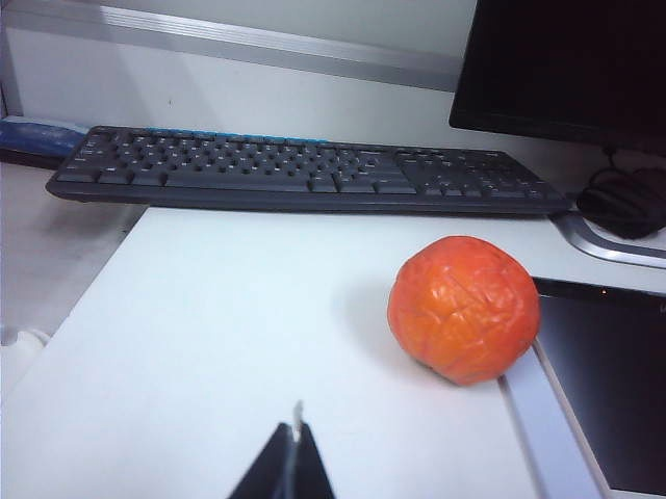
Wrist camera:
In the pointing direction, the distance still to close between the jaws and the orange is twelve centimetres.
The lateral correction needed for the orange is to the right.
